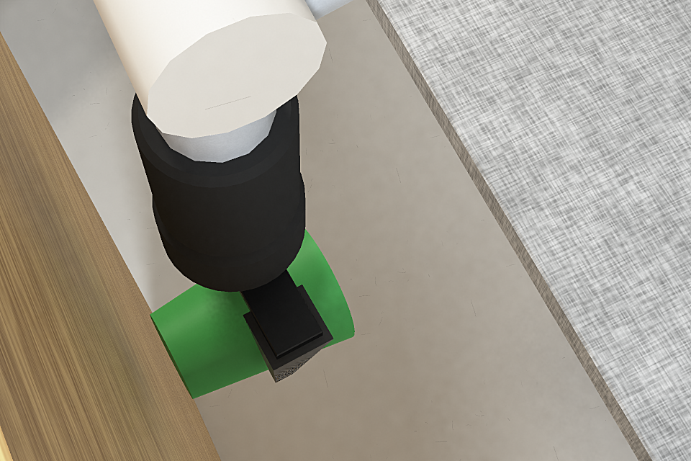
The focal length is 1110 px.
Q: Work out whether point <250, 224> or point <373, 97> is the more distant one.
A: point <373, 97>
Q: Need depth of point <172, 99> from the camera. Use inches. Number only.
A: 13.1
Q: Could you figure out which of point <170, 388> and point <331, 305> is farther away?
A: point <170, 388>
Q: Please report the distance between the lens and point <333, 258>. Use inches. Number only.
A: 63.2
